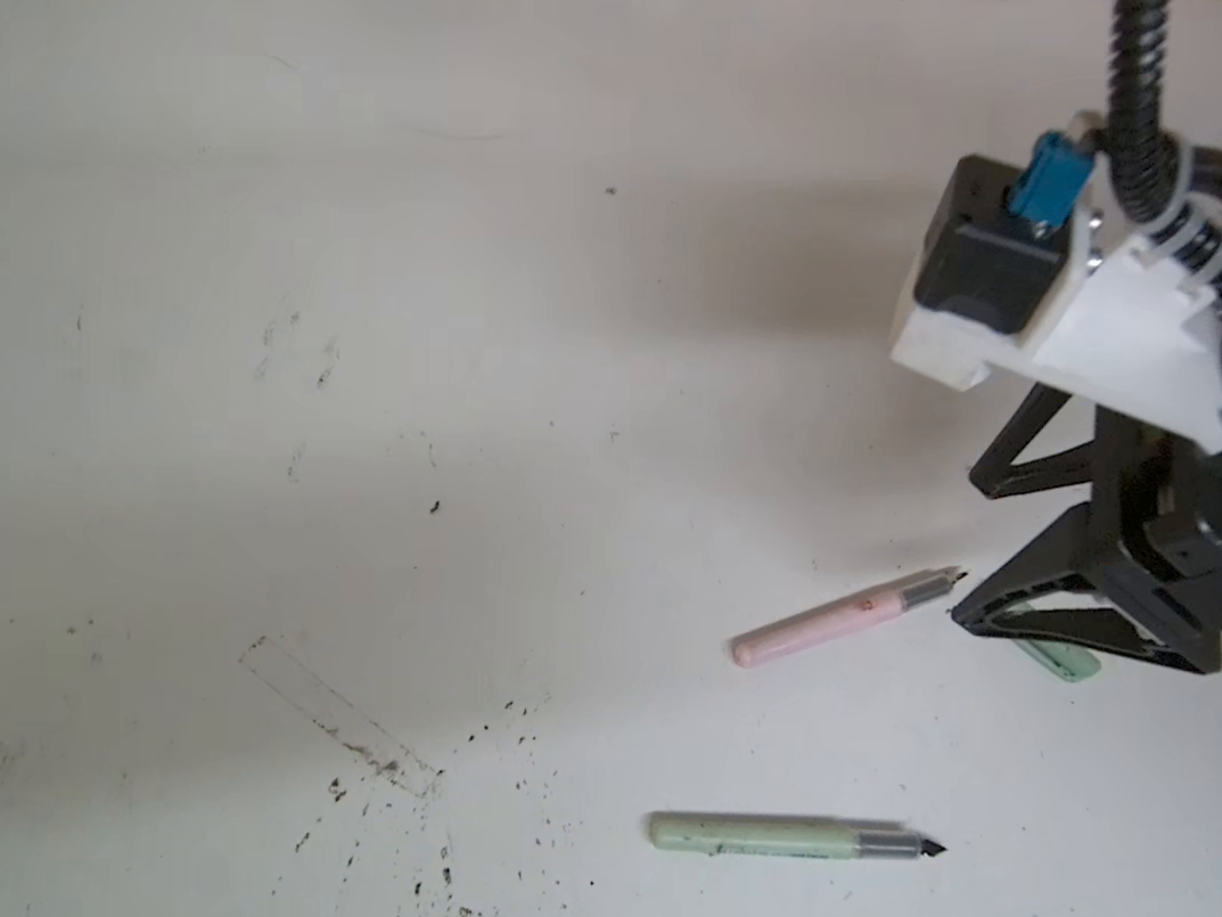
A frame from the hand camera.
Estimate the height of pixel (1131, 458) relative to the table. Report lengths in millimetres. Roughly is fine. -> 146 millimetres
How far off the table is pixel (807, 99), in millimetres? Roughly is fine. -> 0 millimetres
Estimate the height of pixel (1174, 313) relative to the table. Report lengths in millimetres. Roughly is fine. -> 177 millimetres
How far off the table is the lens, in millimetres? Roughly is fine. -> 308 millimetres
